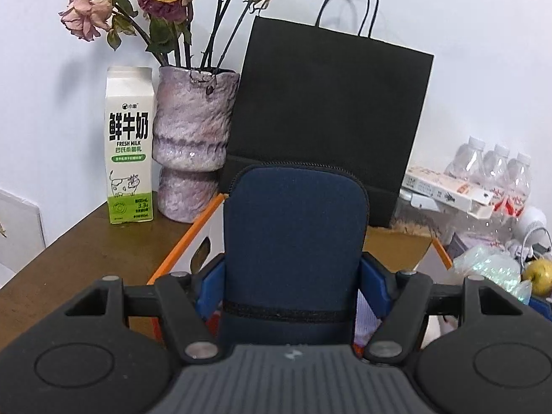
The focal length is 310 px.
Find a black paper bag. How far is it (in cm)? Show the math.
Pixel: (322, 98)
Edge pixels: (237, 93), (415, 133)
Size in pixels = sqrt((415 - 237)^2 + (133 - 93)^2) = 182 px
True size ≈ 24.4 cm
Depth = focal length * true size / size in pixels = 310 * 24.4 / 182 = 41.6 cm
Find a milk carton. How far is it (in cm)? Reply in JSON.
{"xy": [129, 98], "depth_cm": 37.0}
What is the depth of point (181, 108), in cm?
39.8
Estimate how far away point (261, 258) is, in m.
0.132
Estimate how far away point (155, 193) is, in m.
0.496
